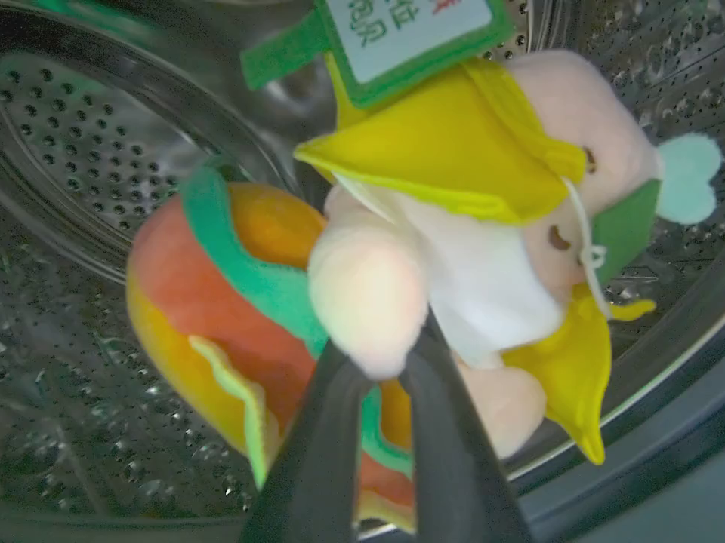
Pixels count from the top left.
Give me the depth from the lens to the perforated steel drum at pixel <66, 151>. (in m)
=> 0.302 m
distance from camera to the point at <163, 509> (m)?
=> 0.175 m
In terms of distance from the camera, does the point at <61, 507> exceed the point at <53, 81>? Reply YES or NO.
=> NO
